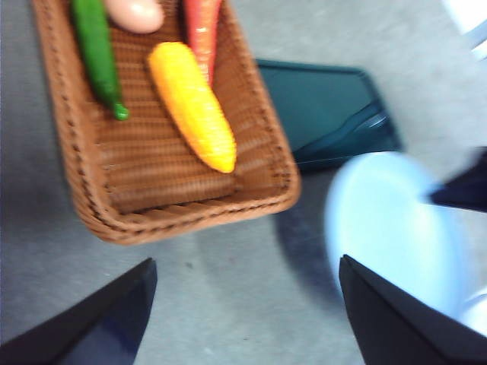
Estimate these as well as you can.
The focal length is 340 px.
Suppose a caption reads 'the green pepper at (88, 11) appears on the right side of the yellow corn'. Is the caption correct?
No
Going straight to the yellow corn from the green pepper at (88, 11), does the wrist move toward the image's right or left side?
Right
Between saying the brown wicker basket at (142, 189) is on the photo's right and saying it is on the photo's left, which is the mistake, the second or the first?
The first
